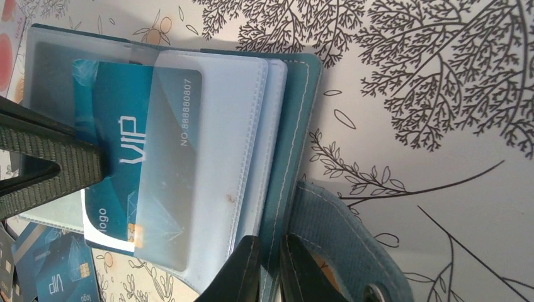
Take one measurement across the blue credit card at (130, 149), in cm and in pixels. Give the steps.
Actual span ≈ 7.9 cm
Edges: (123, 240), (138, 65)
Span in the image = √((138 − 123)² + (240 − 65)²) = 176 px
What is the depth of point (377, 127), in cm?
8.2
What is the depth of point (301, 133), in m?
0.090
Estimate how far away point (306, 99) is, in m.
0.089
